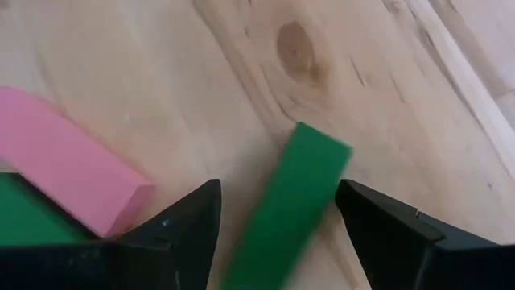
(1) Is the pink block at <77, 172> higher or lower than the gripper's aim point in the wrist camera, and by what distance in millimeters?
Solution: up: 8 millimetres
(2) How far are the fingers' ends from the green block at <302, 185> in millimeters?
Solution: 8 millimetres
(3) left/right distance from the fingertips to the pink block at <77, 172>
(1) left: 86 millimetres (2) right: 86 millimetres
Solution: 1
